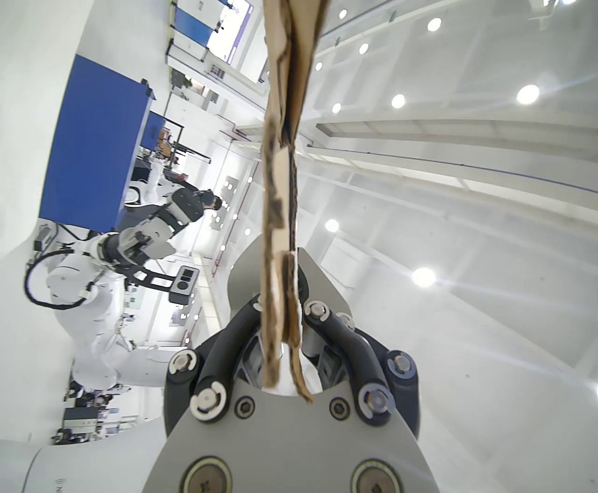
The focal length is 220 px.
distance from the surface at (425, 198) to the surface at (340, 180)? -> That's roughly 2.1 m.
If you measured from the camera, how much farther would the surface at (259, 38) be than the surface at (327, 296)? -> 5.4 m farther.
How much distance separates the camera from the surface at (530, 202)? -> I'd say 2.6 m.
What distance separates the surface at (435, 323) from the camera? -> Looks like 3.3 m.
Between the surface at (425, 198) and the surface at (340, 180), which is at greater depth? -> The farther one is the surface at (340, 180).
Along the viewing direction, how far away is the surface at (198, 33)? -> The surface at (198, 33) sits about 4.4 m away.
